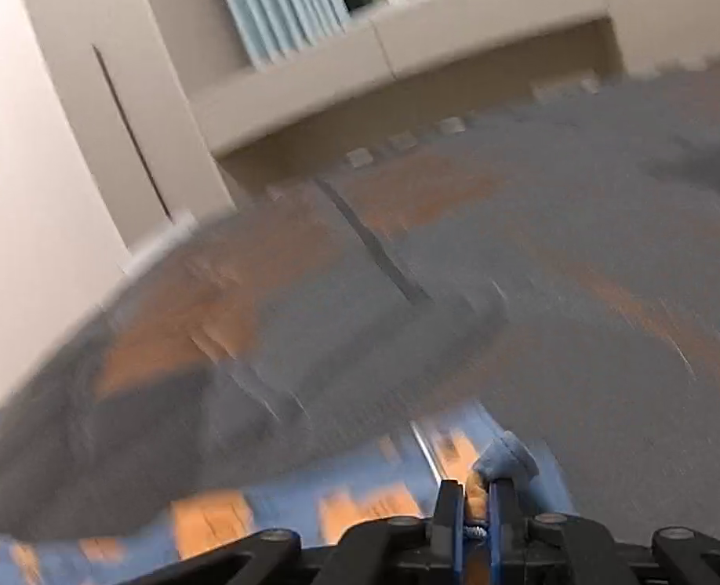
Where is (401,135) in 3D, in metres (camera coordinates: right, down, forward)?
(0.139, -0.590, 2.129)

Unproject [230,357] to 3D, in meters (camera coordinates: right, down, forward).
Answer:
(-0.118, 0.056, 0.519)

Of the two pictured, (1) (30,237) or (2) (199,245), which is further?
(1) (30,237)

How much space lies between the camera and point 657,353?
267 millimetres

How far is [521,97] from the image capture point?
1972mm

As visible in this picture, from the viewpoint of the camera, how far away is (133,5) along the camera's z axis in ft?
5.72

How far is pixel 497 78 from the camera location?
1948 mm

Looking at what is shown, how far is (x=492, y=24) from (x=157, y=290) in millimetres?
1176

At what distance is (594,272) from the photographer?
37.4 centimetres

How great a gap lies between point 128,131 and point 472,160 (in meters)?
1.57

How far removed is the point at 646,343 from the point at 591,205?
0.24m

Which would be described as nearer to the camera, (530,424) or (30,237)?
(530,424)

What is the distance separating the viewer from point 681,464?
199 mm

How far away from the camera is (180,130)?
191.1 cm

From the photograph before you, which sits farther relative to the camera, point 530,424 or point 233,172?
point 233,172

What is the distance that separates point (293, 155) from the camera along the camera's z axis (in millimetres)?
2255

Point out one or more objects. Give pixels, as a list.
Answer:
- pants [310,509]

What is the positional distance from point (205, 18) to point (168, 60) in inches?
13.46
